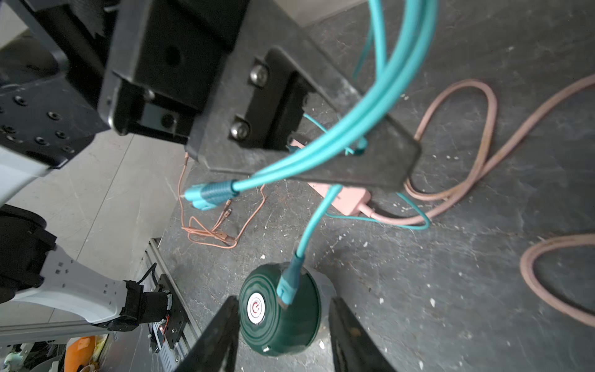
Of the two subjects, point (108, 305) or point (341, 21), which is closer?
point (108, 305)

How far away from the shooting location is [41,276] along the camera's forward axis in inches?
11.35

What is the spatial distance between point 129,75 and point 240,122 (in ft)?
0.124

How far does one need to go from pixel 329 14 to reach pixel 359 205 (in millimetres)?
450

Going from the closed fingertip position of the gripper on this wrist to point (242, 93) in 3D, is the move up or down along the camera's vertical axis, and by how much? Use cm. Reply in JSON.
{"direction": "up", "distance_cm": 8.4}

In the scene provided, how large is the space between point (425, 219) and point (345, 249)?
0.343ft

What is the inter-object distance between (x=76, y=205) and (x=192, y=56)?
803 millimetres

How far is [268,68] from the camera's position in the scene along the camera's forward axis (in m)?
0.081

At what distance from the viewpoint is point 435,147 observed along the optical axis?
25.8 centimetres

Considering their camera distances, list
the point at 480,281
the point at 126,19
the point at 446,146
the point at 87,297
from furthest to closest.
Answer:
the point at 87,297
the point at 446,146
the point at 480,281
the point at 126,19

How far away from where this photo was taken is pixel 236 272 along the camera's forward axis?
0.418 m

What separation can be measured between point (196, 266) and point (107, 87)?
516mm

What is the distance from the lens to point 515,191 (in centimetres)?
20.2

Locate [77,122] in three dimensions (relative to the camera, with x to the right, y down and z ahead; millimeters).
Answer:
(-128, -37, 127)

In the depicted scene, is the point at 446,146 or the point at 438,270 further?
the point at 446,146

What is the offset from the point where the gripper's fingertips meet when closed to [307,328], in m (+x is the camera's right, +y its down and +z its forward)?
(0.021, 0.083, 0.115)

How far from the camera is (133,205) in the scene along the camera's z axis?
2.323 feet

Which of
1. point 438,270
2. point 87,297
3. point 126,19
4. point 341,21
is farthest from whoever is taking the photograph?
point 341,21

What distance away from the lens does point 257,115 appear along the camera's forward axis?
0.086 metres

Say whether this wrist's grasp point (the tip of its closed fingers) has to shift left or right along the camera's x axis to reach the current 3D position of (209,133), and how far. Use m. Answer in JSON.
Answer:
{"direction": "left", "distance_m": 0.032}

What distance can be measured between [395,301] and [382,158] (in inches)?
9.08

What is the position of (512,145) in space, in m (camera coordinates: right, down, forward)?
(0.226, -0.038, 0.208)

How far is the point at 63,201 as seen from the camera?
0.596 meters

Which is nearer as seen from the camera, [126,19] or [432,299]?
[126,19]

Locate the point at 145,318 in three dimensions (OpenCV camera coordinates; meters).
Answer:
(-0.320, 0.281, 0.475)

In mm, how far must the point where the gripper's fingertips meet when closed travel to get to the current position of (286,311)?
124

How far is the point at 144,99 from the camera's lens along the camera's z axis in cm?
8.2
